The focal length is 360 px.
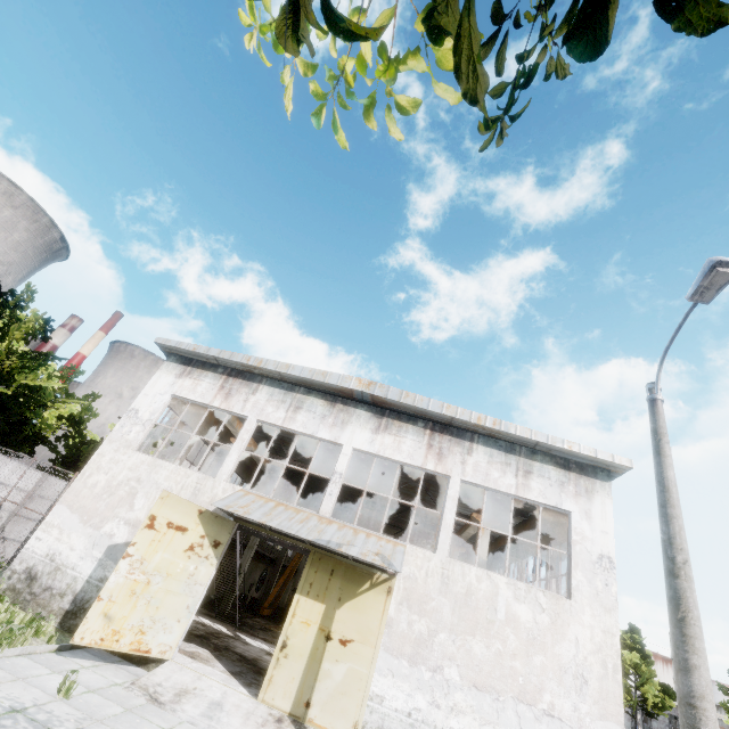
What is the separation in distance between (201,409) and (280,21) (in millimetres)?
20630

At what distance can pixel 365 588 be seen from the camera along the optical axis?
1126cm

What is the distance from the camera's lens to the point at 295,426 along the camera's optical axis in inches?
569

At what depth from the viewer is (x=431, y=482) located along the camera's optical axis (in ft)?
66.0

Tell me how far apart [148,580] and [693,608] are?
12.3m

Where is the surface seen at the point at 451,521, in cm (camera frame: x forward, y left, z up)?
(1227, -293, -527)

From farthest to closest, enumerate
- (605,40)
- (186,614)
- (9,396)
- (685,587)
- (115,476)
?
(9,396), (115,476), (186,614), (685,587), (605,40)

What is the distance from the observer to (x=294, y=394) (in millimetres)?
15281

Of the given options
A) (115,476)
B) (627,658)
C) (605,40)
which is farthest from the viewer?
(627,658)

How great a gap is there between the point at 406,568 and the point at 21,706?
29.5 ft

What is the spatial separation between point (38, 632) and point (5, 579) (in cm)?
349

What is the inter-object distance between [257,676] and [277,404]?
923 cm

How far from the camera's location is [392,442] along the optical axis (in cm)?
1393

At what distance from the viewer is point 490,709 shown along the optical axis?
9.63m

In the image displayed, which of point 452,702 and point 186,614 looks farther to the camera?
point 186,614

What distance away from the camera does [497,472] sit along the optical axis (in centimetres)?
1314

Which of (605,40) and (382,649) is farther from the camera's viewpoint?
(382,649)

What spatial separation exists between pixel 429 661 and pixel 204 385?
500 inches

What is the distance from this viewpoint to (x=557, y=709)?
9578 millimetres

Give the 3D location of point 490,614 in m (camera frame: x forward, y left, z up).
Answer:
(10.78, -3.72, -7.40)

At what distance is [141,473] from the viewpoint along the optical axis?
13609mm

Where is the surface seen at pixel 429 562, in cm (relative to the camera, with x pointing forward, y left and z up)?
(1161, -209, -629)

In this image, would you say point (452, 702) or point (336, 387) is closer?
point (452, 702)
